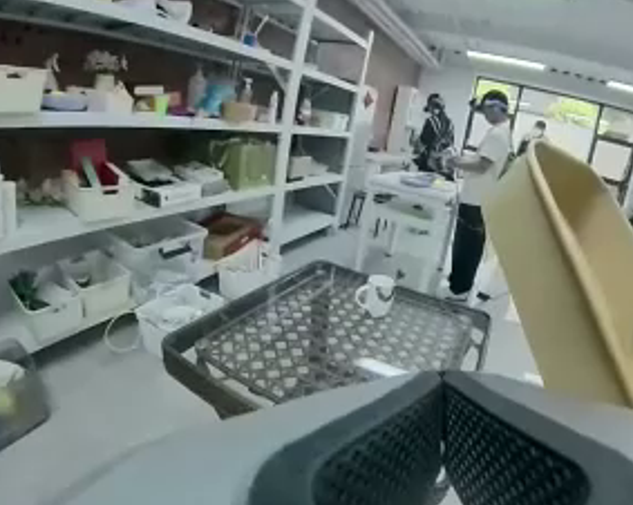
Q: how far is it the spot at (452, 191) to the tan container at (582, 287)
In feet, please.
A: 7.6 ft
